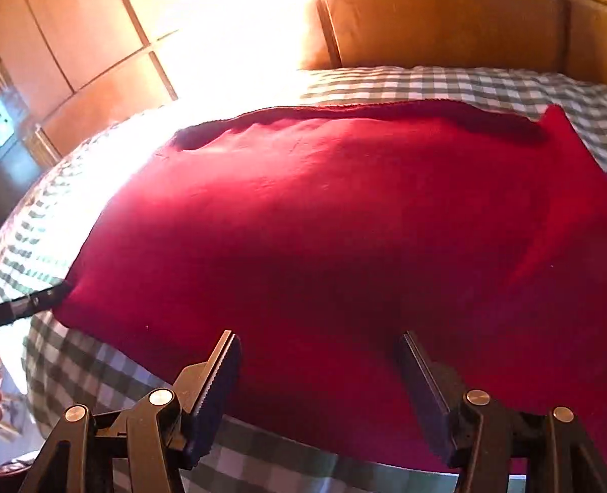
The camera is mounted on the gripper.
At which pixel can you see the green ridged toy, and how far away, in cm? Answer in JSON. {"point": null, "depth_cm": null}
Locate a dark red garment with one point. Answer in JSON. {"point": [361, 246]}
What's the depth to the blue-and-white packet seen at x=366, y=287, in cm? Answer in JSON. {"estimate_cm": null}
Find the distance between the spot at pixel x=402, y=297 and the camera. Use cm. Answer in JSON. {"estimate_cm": 12.7}
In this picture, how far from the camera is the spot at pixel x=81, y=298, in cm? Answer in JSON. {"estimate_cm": 18.5}
